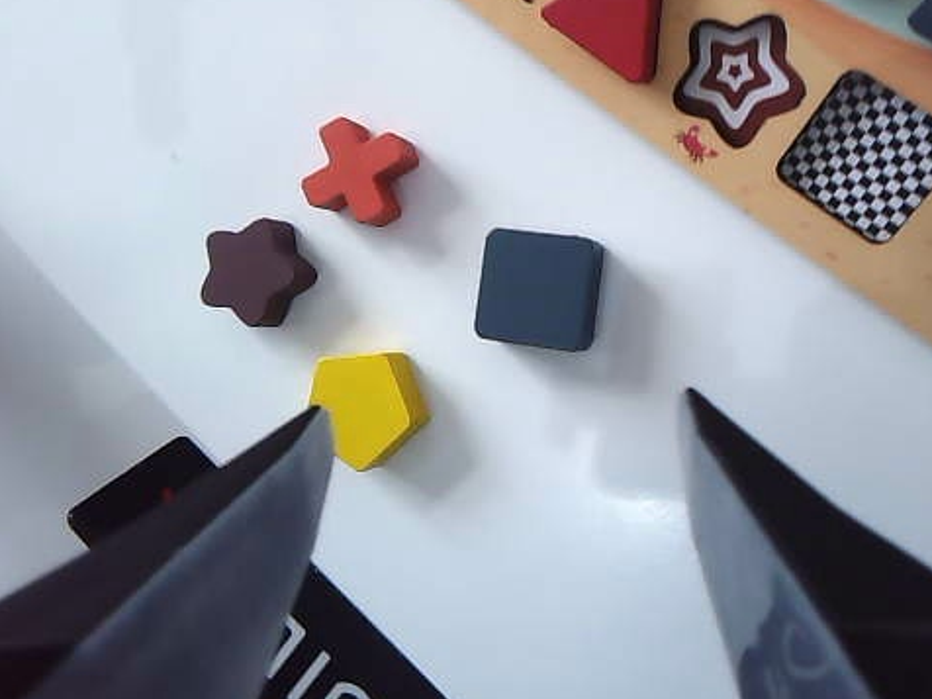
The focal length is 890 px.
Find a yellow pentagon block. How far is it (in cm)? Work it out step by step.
Position in the image: (371, 408)
Edges: (349, 355), (397, 452)
Span in pixels = √((397 − 349)² + (452 − 355)²) = 108 px
True span ≈ 3.3 cm
Depth = focal length × true span ÷ span in pixels = 890 × 3.3 ÷ 108 = 27.2 cm
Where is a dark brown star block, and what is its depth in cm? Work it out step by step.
Position in the image: (255, 271)
Edges: (254, 326), (266, 217)
Span in pixels = √((266 − 254)² + (326 − 217)²) = 110 px
True span ≈ 3.4 cm
Depth = focal length × true span ÷ span in pixels = 890 × 3.4 ÷ 110 = 27.5 cm
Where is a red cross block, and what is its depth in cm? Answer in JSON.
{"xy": [363, 173], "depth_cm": 27.3}
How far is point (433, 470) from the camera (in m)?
0.28
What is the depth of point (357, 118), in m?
0.29
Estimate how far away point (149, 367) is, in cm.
30.4
